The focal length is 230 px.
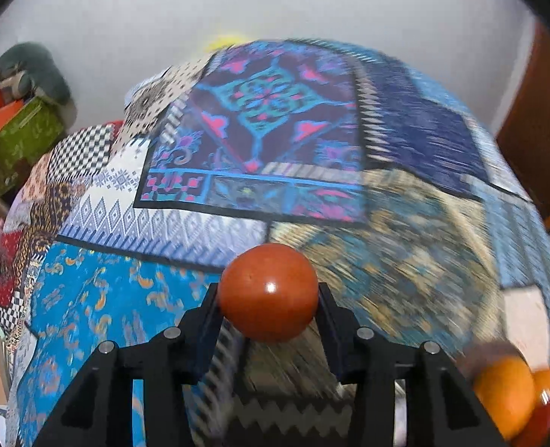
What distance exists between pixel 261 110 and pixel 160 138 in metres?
0.097

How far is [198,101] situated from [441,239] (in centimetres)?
24.7

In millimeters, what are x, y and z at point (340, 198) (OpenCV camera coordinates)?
(48, -19, 166)

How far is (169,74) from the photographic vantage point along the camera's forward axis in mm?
285

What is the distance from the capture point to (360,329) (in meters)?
0.074

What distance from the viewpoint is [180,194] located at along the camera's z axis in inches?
6.68

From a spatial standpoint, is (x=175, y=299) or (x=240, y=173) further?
(x=240, y=173)

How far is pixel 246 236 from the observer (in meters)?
0.153

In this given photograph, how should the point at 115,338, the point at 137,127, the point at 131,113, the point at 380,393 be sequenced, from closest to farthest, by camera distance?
the point at 380,393 → the point at 115,338 → the point at 137,127 → the point at 131,113

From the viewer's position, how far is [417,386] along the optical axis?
0.050 meters

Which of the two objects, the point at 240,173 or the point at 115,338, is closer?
the point at 115,338

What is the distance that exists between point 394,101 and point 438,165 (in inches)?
3.58

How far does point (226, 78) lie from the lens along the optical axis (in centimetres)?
21.4

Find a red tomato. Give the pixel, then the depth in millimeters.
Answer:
(268, 292), 86 millimeters

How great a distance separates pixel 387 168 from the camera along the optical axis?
172 millimetres

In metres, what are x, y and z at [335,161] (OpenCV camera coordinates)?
(0.049, -0.050, 0.180)

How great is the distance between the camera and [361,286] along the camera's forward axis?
131 millimetres

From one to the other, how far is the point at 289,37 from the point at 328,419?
3.817 feet

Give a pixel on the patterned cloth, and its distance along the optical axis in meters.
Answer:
(269, 145), 0.188 meters
